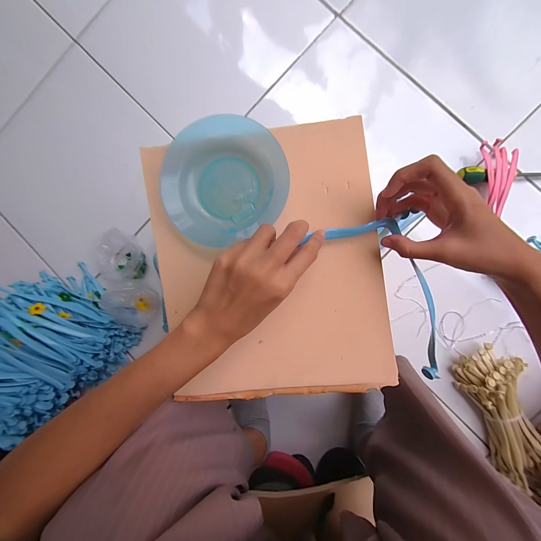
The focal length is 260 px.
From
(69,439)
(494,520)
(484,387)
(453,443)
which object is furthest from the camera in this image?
(484,387)

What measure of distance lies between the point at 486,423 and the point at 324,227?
1.639 ft

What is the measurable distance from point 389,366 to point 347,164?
8.29 inches

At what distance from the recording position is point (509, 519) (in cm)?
16.6

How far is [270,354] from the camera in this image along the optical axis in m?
0.28

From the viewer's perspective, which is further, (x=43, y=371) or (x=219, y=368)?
(x=43, y=371)

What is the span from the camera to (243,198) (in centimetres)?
28.0

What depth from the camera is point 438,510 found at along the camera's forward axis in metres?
0.20

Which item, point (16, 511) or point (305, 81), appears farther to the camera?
point (305, 81)

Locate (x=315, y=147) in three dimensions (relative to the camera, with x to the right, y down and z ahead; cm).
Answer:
(4.7, -12.8, 26.6)

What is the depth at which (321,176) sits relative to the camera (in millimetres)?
271

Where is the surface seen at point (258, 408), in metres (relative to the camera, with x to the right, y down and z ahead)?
(-0.023, 0.262, 0.491)

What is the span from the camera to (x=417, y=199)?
256 millimetres

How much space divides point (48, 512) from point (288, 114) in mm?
609

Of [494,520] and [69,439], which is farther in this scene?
[69,439]

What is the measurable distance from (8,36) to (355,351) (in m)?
1.48

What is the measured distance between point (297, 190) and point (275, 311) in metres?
0.13

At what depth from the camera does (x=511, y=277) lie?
205 millimetres

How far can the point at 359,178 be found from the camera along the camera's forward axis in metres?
0.27

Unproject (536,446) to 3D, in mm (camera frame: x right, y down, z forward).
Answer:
(435, 288, 421)

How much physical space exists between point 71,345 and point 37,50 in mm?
1182

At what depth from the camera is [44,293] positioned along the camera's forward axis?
0.48 meters

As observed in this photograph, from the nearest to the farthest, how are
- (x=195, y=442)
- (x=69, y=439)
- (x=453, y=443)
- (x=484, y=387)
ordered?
(x=69, y=439), (x=453, y=443), (x=195, y=442), (x=484, y=387)
